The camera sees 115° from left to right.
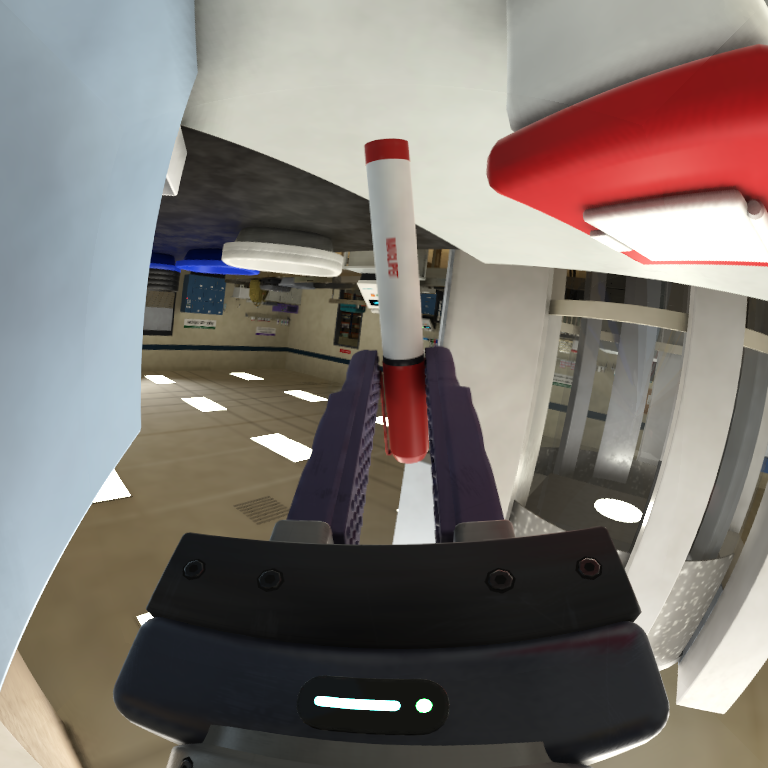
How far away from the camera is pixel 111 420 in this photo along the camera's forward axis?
143mm

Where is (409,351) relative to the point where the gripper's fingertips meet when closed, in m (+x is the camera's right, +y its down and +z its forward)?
(0.002, -0.005, -0.018)

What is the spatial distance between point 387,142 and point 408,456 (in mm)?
129

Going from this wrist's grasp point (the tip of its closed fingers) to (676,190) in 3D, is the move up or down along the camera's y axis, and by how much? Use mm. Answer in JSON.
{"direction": "up", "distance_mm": 43}

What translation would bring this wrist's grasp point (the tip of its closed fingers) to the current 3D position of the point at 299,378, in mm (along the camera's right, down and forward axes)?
(-2892, -180, 12673)

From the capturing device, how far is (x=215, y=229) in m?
0.71

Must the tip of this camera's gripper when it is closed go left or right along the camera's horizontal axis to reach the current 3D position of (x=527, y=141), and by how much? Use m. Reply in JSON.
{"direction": "right", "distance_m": 0.034}

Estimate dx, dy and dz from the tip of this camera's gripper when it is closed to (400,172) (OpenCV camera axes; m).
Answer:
(-0.002, -0.069, -0.042)

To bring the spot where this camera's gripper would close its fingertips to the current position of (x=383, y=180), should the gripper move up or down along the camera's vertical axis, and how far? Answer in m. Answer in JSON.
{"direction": "up", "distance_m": 0.066}

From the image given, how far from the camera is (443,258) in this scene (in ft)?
21.04

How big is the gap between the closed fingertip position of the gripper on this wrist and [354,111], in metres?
0.21

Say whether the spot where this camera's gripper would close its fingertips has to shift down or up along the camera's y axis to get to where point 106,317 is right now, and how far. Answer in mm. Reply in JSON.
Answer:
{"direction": "up", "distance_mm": 19}

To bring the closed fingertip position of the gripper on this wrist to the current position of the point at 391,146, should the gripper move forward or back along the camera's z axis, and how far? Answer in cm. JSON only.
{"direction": "back", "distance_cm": 4.7}

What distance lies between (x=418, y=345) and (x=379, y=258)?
0.123 feet

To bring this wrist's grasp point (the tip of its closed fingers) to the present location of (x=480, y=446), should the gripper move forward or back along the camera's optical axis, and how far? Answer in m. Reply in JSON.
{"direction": "back", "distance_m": 0.069}

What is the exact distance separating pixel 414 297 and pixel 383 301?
12 millimetres

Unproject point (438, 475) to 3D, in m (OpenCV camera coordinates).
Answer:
(0.013, 0.022, 0.091)

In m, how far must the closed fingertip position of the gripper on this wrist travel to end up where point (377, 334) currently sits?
11.85

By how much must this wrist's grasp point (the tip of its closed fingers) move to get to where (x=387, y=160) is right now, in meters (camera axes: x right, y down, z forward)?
(-0.007, -0.073, -0.045)

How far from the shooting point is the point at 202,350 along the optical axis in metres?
11.78
